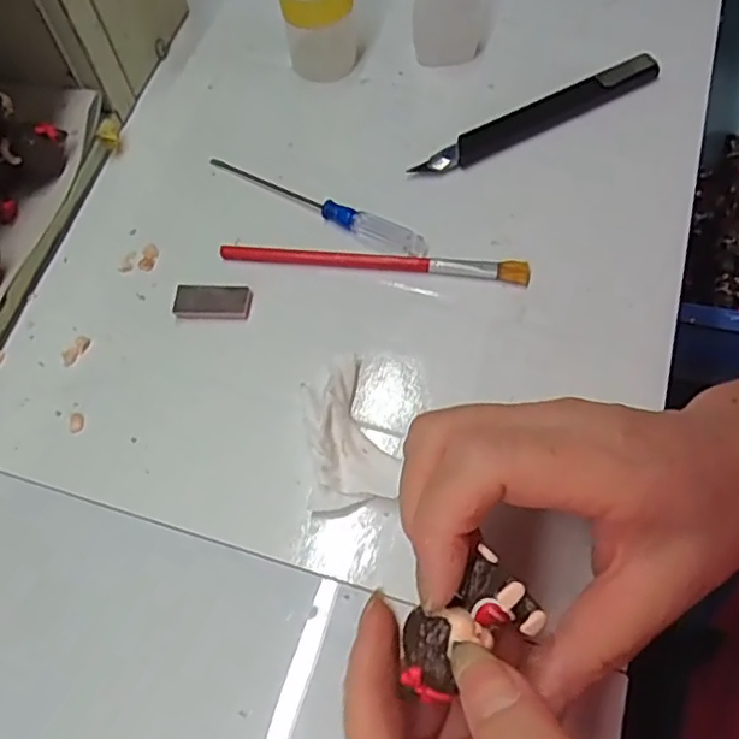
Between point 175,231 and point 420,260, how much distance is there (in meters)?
0.124

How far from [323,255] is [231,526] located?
13.1 centimetres

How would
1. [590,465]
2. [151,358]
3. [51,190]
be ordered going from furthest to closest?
[51,190] → [151,358] → [590,465]

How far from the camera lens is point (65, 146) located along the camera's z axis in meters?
0.353

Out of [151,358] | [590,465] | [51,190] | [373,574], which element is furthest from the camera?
[51,190]

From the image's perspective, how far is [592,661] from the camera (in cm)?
19.0

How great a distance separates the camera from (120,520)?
0.282 m

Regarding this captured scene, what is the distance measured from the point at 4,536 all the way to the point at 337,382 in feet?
0.482

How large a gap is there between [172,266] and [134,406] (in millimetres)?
74

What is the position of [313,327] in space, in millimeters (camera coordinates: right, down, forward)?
(-25, -19, 316)

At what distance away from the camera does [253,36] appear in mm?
411

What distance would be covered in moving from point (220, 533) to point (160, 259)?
0.463 ft

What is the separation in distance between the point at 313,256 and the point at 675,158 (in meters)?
0.190

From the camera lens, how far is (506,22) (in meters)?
0.398

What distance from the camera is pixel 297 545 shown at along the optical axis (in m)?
0.271

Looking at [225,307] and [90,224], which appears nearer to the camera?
[225,307]

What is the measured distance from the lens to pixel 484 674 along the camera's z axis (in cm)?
18.1

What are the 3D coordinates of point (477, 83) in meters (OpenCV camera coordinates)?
(0.060, -0.158, 0.388)

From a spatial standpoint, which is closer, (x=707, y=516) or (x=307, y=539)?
(x=707, y=516)

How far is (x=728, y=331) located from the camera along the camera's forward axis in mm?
636

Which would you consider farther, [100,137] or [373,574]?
[100,137]

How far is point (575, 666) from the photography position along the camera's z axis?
189 mm

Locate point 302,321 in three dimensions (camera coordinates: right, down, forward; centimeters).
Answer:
(-3.0, -2.1, 31.7)
